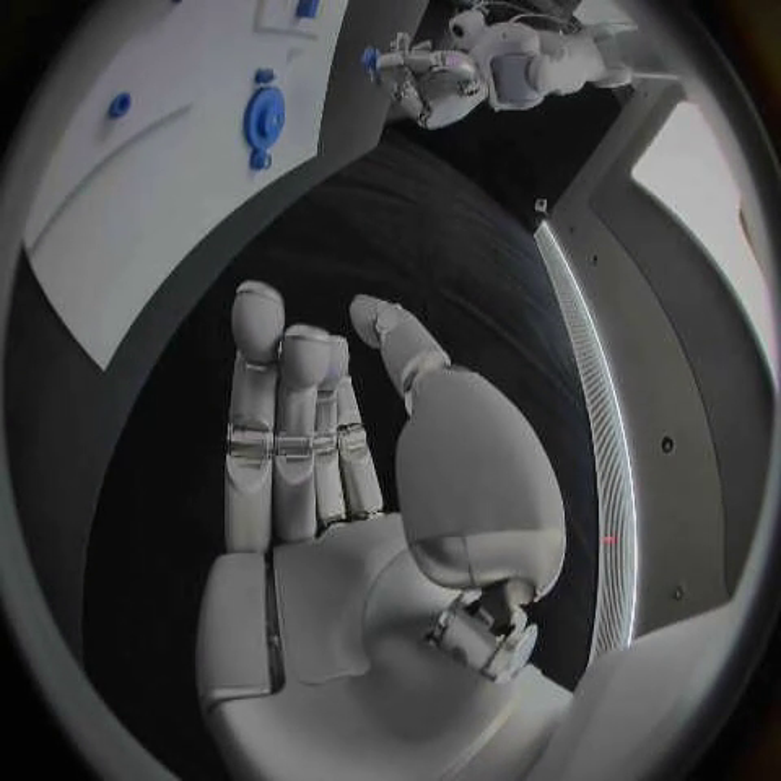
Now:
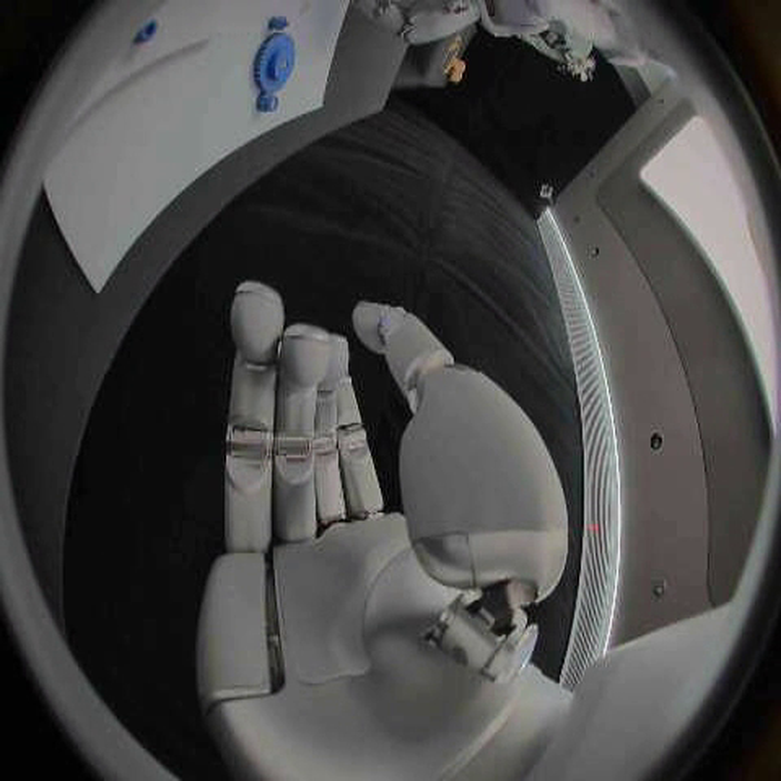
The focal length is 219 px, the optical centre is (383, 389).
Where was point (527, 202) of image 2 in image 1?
[523, 217]
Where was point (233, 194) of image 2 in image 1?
[234, 252]
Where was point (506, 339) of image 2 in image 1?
[511, 359]
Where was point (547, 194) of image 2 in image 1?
[542, 207]
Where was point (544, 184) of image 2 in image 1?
[538, 198]
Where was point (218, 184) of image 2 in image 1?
[219, 246]
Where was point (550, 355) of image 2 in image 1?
[556, 369]
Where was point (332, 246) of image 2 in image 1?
[334, 285]
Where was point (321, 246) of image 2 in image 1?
[323, 285]
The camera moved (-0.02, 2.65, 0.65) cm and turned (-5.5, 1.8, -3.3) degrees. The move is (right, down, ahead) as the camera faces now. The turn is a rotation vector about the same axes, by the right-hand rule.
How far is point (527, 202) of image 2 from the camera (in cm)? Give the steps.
In image 1: (523, 217)
Lens distortion: too large to triangulate
Depth by eye ≈ 239.3 cm
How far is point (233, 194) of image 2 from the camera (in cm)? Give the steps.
In image 1: (234, 252)
Lens distortion: too large to triangulate
Depth by eye ≈ 20.9 cm
